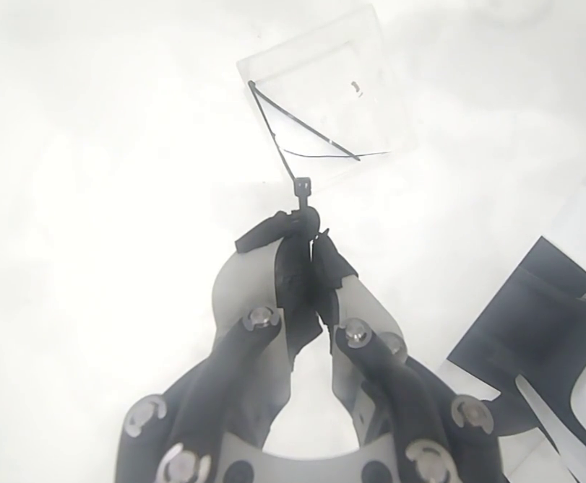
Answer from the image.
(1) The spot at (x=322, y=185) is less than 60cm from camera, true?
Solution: Yes
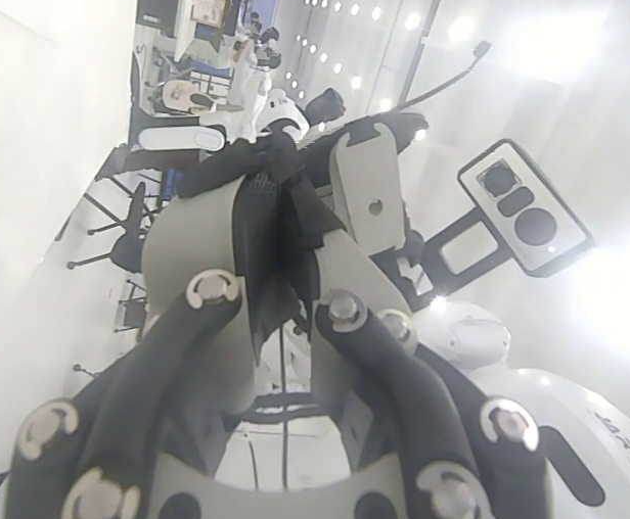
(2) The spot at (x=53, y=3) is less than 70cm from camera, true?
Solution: Yes
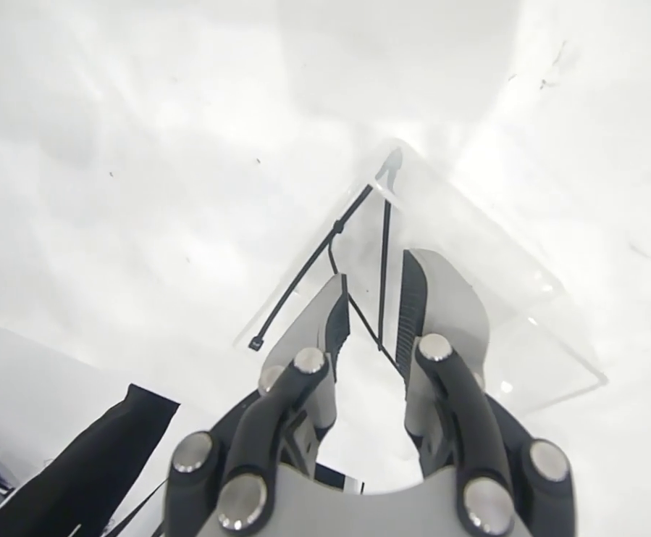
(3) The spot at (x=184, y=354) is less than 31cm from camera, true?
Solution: Yes
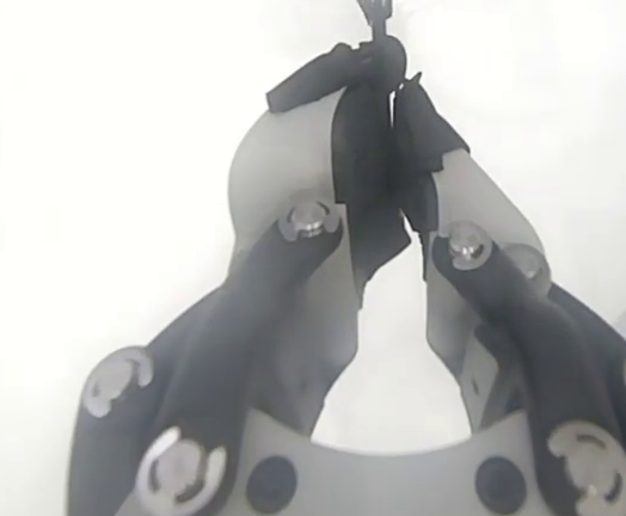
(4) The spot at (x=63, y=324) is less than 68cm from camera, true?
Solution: Yes
